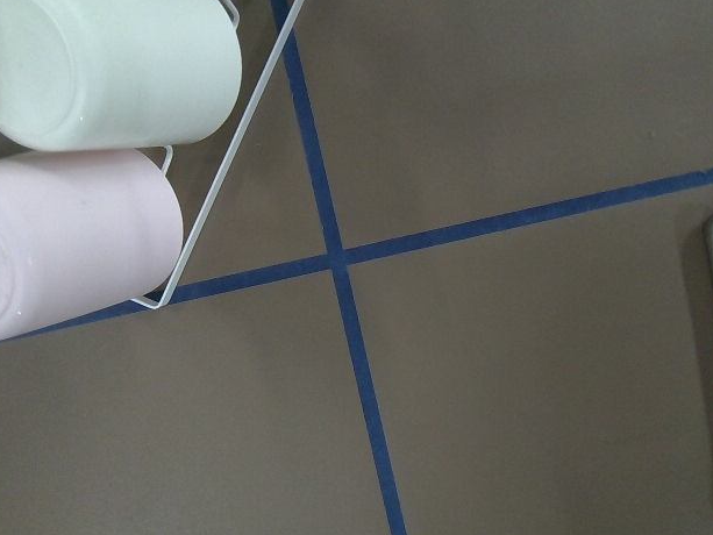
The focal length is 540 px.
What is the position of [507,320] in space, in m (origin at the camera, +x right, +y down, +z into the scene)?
(0.095, 0.033, 0.342)

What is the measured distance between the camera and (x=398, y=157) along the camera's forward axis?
335mm

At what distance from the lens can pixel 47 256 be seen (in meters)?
0.187

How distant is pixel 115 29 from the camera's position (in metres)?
0.186

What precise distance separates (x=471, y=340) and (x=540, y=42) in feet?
0.618

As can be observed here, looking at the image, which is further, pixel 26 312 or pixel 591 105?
pixel 591 105

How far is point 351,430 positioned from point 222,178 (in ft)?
0.583

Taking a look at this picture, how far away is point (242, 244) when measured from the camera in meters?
0.337

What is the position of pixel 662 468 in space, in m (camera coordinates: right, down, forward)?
(0.198, 0.130, 0.348)

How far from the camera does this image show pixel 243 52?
32.9 centimetres

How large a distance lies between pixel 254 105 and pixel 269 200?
0.058m

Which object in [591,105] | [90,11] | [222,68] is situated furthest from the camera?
[591,105]

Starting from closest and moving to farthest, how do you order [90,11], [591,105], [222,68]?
[90,11] < [222,68] < [591,105]

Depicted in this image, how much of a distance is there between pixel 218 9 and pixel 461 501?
31.3cm

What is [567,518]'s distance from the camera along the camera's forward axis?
0.350m

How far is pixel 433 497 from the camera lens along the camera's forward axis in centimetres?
34.8

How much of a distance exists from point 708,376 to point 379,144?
0.843 ft

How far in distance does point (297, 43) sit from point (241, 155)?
0.248ft

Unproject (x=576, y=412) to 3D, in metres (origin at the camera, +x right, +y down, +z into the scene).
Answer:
(0.141, 0.093, 0.346)

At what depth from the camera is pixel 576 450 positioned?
34.7 cm

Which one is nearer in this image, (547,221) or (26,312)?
(26,312)

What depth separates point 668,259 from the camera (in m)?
0.340

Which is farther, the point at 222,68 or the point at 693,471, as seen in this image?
the point at 693,471
